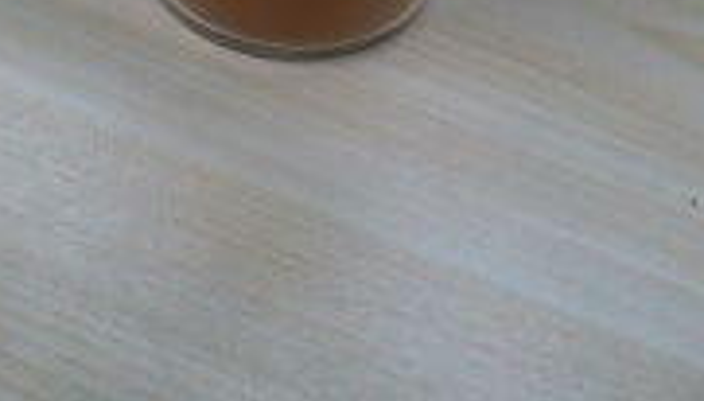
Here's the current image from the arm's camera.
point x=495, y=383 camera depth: 16.2 centimetres
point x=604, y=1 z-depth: 22.9 centimetres
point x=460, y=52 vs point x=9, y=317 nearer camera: Point x=9, y=317
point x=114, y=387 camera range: 15.0 centimetres
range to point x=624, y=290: 17.7 centimetres
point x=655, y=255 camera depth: 18.4 centimetres
